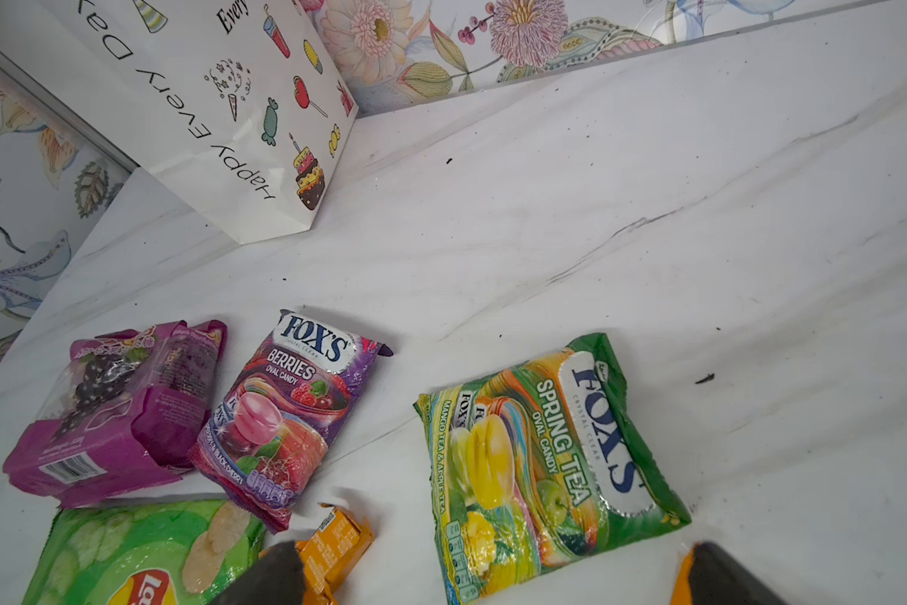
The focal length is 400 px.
Operator: Would turning the camera right reduce the error in centring the white paper bag @ [207, 82]?
Robot: no
Operator: Would the NumPy slice img[:, :img.shape[1] // 2] include the white paper bag @ [207, 82]?
Robot: yes
